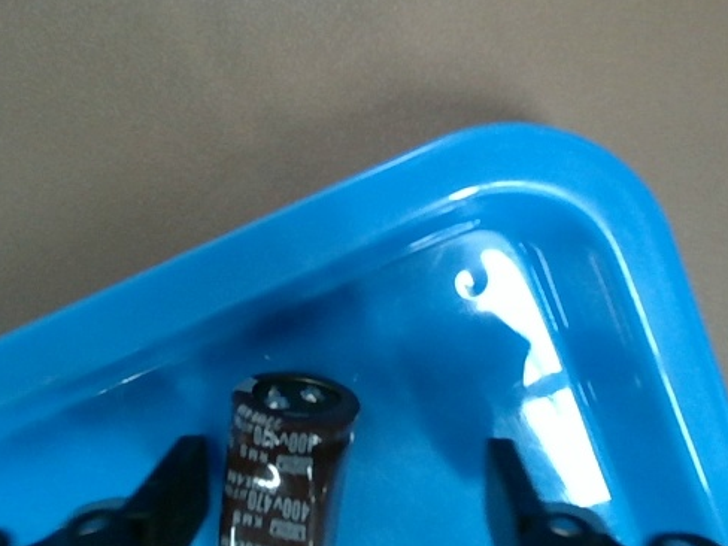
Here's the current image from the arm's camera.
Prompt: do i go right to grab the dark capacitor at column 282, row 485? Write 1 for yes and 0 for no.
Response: 0

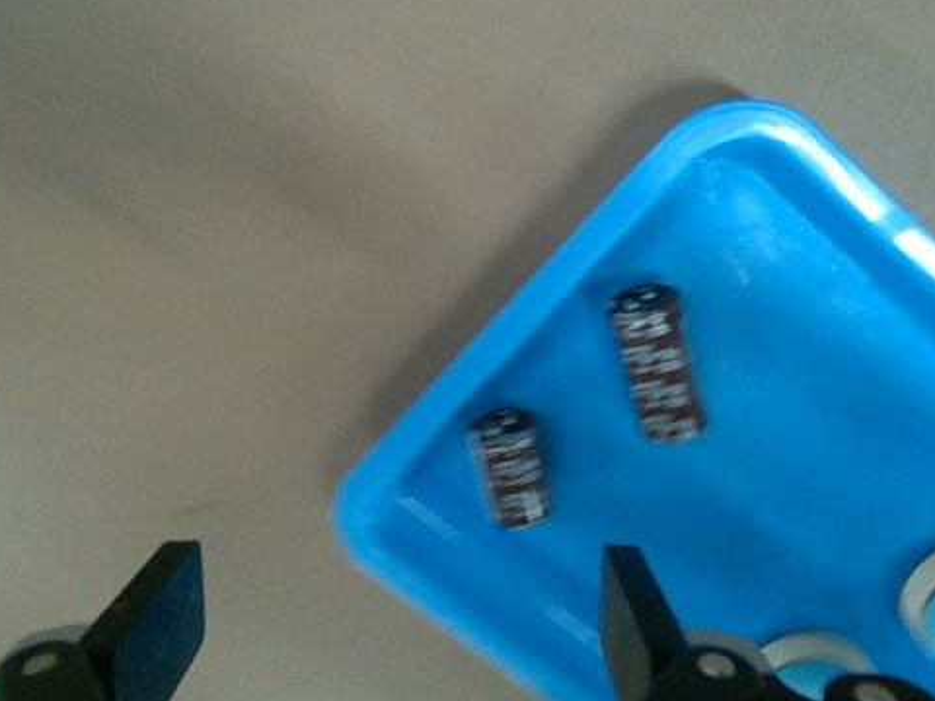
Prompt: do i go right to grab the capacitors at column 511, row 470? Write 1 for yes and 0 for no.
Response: 1

